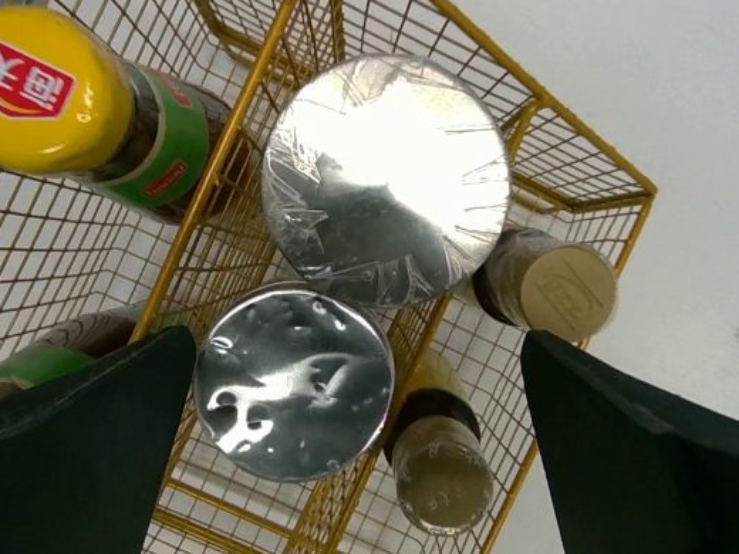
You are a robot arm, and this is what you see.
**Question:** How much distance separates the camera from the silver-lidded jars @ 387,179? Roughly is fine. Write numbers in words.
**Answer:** Fifteen centimetres

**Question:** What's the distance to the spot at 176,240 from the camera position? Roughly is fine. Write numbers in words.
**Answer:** Fourteen centimetres

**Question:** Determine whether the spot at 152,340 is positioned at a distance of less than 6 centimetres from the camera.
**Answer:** No

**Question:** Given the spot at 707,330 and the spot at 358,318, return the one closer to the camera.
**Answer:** The spot at 358,318

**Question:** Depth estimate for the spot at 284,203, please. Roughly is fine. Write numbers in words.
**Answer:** Fifteen centimetres

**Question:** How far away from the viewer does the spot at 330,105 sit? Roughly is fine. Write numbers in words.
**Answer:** Fifteen centimetres

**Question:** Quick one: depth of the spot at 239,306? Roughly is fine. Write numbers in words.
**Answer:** Sixteen centimetres

